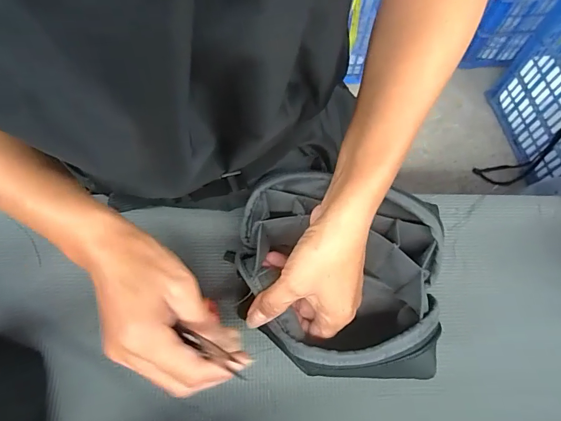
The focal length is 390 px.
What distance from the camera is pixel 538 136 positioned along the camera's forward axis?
4.438 feet

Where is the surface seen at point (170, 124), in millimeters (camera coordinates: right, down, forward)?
(-52, -40, 182)

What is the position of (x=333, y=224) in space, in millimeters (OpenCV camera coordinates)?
(35, 10, 259)

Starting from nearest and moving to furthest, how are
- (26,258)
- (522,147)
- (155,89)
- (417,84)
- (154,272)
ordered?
(155,89) < (154,272) < (417,84) < (26,258) < (522,147)

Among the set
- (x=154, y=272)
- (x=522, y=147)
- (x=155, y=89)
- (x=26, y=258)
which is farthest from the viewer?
(x=522, y=147)

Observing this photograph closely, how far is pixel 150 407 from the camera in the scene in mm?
330

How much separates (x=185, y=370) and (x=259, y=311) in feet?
0.250

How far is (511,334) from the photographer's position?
364 mm

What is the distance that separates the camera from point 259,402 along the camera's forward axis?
1.122ft

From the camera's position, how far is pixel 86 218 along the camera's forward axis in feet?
0.804

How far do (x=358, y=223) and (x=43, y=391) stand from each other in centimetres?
28.7

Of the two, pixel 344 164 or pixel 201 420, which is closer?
pixel 344 164

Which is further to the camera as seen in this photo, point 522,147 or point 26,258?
point 522,147

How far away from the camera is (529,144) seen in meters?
1.397

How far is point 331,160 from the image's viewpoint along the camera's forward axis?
0.400 meters

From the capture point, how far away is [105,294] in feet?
0.768

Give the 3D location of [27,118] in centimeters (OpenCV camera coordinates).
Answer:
(-11.6, -4.2, 17.8)

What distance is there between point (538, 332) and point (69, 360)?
42.9 cm

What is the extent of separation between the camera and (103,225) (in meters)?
0.245

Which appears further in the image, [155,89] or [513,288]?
[513,288]

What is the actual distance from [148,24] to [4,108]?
3.64 inches

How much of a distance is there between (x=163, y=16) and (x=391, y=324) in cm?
28.8

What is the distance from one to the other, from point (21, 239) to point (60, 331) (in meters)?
0.103
